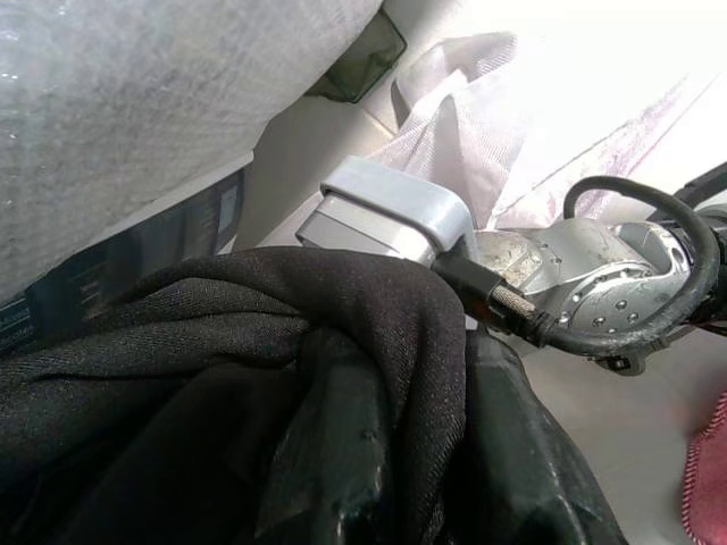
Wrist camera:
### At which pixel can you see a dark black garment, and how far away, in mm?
x=227, y=375, 92 mm

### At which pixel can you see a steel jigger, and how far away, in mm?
No steel jigger visible

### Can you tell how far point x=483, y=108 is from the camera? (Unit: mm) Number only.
345

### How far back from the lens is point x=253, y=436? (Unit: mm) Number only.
87

